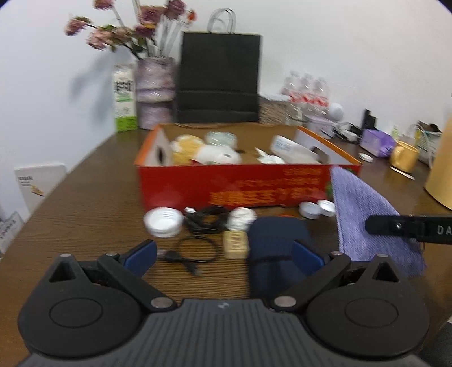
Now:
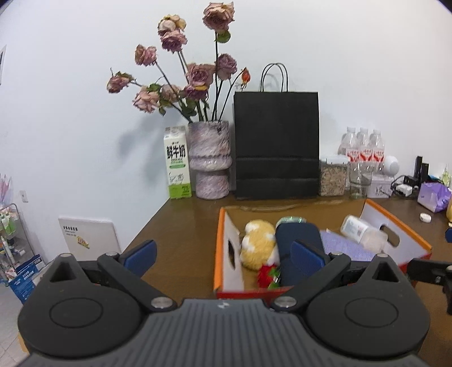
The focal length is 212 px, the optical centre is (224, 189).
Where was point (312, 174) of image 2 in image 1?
[252, 108]
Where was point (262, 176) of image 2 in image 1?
[203, 108]
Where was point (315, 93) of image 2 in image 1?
[259, 36]
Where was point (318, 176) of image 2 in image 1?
[257, 110]
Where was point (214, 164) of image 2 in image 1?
[158, 96]
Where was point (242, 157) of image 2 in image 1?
[185, 89]
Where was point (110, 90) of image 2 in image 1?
[67, 33]
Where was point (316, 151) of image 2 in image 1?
[255, 86]
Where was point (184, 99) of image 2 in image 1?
[135, 39]
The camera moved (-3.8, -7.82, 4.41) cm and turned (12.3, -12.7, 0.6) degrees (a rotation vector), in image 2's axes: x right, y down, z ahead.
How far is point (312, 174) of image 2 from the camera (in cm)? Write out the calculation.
Match in image 1: (252, 108)
Lens distortion: too large to triangulate
Estimated depth ~ 60.2 cm
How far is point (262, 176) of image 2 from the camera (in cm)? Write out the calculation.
Match in image 1: (203, 108)
Lens distortion: too large to triangulate
Estimated depth ~ 62.5 cm
